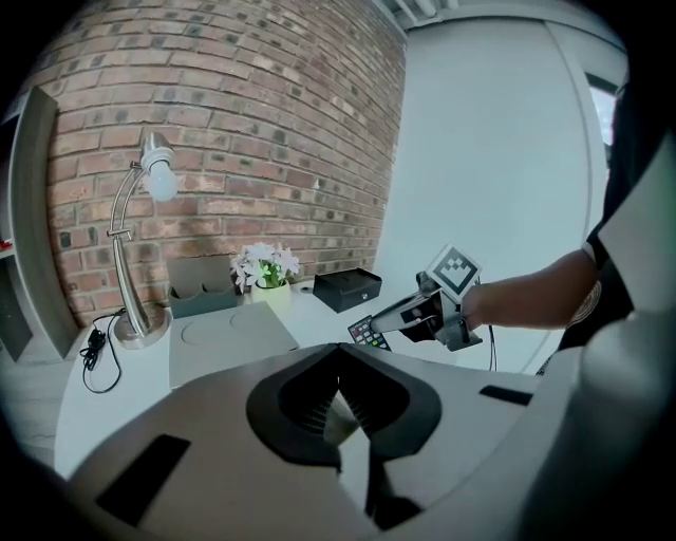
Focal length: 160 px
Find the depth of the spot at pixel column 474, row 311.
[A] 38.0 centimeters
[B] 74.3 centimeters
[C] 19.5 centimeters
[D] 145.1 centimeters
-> C
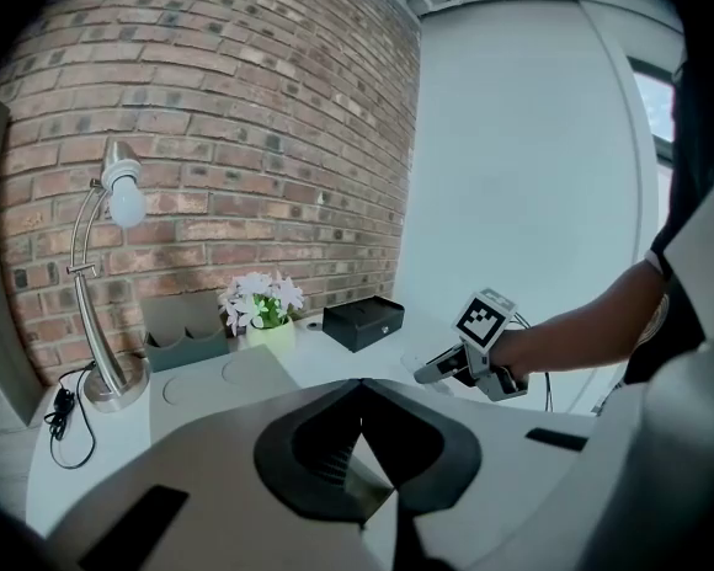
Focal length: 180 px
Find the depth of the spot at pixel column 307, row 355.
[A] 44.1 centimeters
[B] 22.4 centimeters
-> A
